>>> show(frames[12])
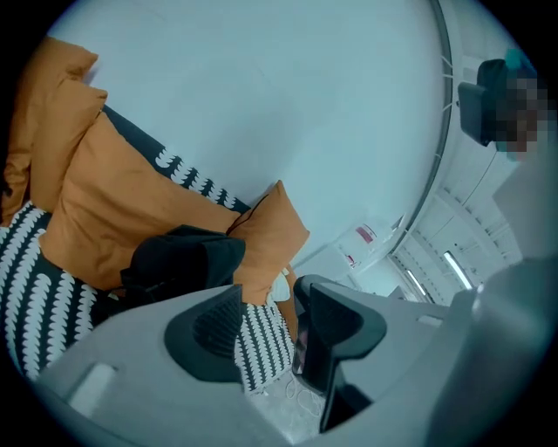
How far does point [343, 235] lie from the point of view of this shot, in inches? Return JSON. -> {"estimate_in": 48.6}
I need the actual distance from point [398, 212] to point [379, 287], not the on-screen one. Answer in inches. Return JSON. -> {"estimate_in": 153.6}
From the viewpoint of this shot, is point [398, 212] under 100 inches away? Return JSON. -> {"estimate": true}
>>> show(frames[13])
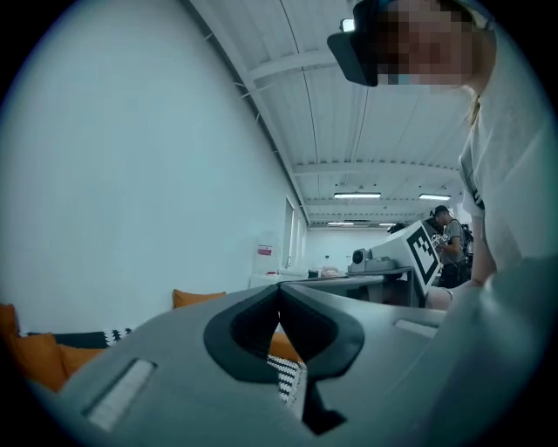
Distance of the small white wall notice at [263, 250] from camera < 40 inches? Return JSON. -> {"estimate": false}
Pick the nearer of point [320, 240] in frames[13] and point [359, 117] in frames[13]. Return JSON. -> {"estimate": "point [359, 117] in frames[13]"}
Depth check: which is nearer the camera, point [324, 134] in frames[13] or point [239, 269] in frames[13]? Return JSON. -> {"estimate": "point [239, 269] in frames[13]"}
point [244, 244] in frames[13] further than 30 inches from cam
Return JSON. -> {"estimate": true}
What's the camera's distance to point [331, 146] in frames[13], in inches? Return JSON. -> {"estimate_in": 82.7}
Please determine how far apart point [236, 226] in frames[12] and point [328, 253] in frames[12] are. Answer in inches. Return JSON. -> {"estimate_in": 37.8}
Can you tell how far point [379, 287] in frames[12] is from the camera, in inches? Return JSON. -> {"estimate_in": 153.6}
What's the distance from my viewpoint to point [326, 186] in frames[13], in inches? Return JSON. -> {"estimate_in": 135.8}
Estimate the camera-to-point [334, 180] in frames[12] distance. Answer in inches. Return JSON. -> {"estimate_in": 28.8}
